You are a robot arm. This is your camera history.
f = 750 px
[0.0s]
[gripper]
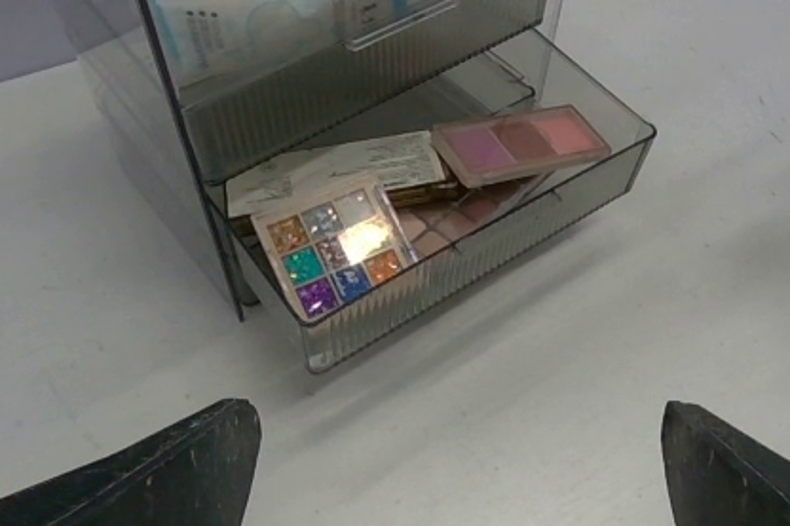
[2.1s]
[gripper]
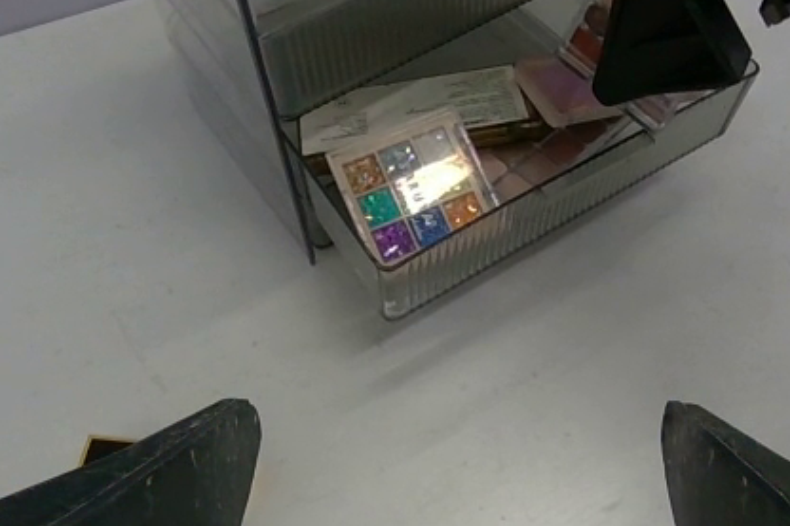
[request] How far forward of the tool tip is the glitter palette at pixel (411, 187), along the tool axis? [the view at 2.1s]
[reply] That'd be 8.4 in.
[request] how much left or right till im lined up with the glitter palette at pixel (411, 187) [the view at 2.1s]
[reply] 1.3 in to the left or so.
